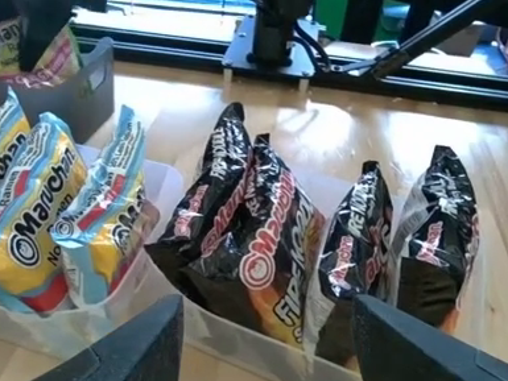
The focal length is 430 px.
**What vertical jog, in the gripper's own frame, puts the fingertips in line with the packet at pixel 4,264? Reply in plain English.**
The gripper's vertical error to the packet at pixel 4,264, expressed in its own frame, is 3.8 centimeters down.

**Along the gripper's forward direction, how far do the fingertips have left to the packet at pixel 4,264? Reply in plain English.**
Along where the gripper points, the separation between its tips and the packet at pixel 4,264 is 11.5 centimeters.

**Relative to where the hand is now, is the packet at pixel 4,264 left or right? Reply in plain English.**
With respect to the fingers, the packet at pixel 4,264 is located on the left.

